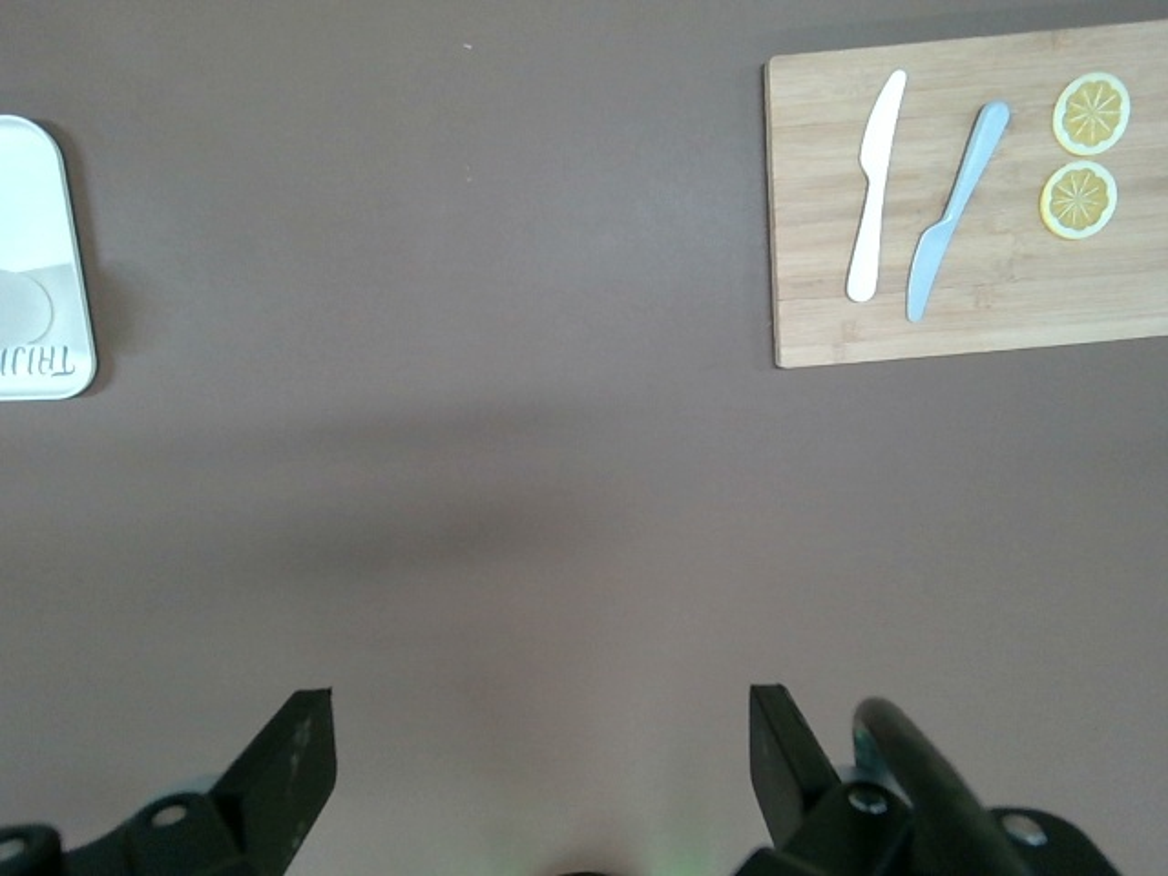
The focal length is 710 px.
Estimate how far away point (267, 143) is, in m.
0.557
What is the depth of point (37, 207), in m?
0.561
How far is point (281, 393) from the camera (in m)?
0.594
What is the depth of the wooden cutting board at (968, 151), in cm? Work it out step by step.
True size ≈ 23.8 cm
Opposite edges: (959, 41), (985, 349)
Size in pixels = √((985 − 959)² + (349 − 41)²) = 309 px
Distance from the camera = focal length × true size / size in pixels = 710 × 23.8 / 309 = 54.7 cm
